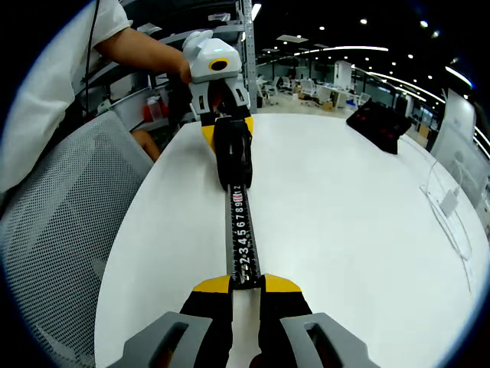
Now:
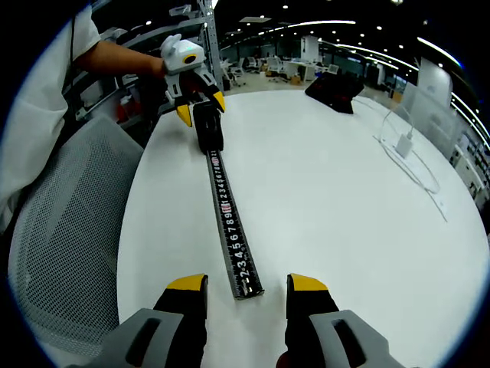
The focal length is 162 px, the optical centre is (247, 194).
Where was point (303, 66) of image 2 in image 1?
[336, 92]
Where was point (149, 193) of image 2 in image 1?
[143, 231]
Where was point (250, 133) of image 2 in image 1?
[287, 168]
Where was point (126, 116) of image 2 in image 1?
[151, 117]
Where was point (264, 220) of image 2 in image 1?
hidden
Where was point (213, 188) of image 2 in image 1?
[226, 251]
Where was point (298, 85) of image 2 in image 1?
[330, 111]
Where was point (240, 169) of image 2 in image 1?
[270, 225]
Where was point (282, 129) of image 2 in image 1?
[326, 169]
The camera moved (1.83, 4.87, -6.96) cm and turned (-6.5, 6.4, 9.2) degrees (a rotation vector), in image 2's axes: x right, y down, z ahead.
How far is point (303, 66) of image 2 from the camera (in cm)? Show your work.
In image 1: (336, 92)
Lens distortion: too large to triangulate
Estimated depth ~ 283.1 cm
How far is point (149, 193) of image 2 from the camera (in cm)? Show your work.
In image 1: (143, 231)
Lens distortion: too large to triangulate
Estimated depth ~ 22.4 cm
